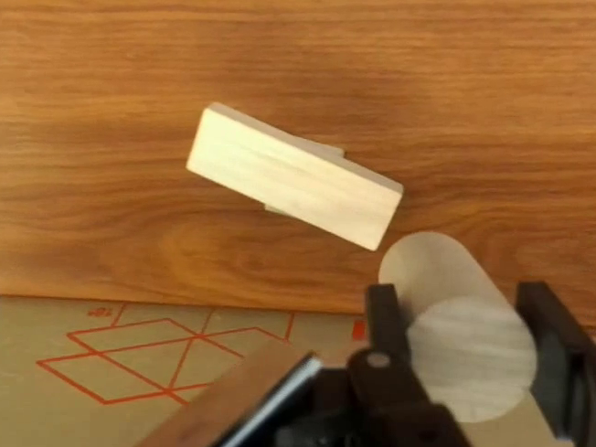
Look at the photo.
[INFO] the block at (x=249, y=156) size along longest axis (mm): 90
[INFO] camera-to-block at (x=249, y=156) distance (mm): 284
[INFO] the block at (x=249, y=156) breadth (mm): 32
